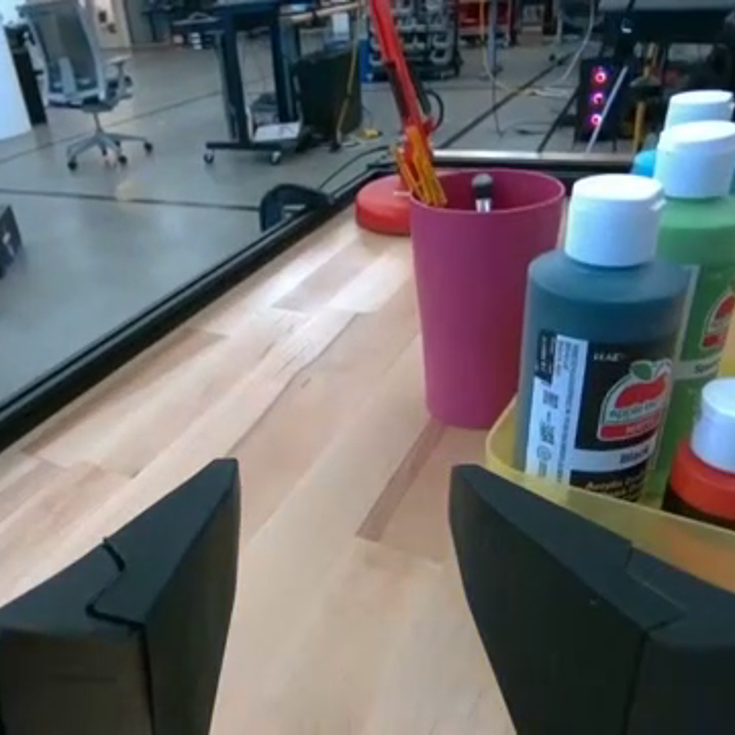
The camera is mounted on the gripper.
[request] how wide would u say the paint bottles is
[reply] ~4.9 cm
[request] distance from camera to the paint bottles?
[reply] ~20.9 cm
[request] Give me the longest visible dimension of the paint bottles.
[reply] ~10.6 cm
